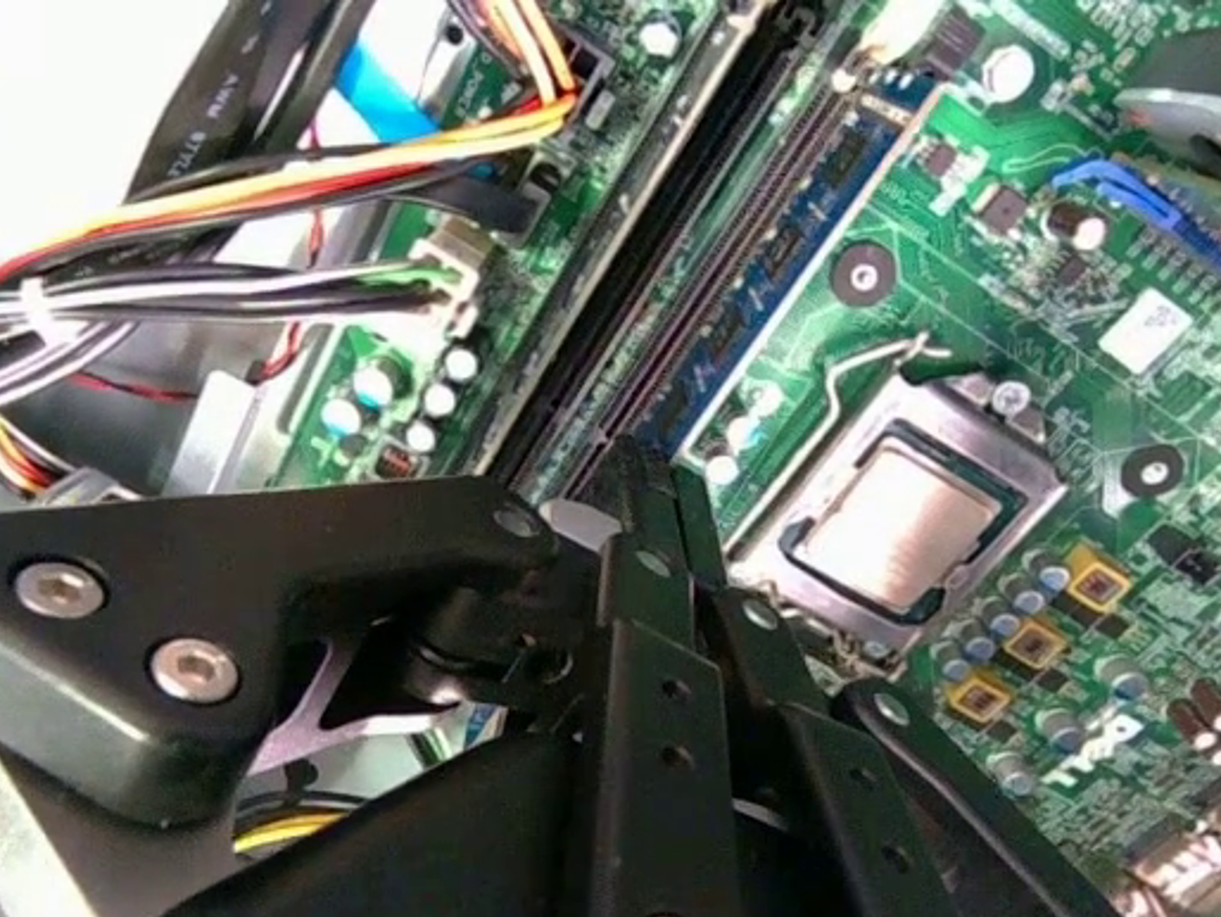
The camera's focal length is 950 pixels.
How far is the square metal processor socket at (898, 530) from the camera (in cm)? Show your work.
Actual size ≈ 3.2 cm
Edges: (857, 593), (940, 468)
Apparent size = sqrt((940 - 857)^2 + (593 - 468)^2) = 150 px
Distance from the camera = focal length * actual size / apparent size = 950 * 3.2 / 150 = 20.3 cm
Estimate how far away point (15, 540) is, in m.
0.076
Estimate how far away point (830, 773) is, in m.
0.094
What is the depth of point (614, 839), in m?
0.073
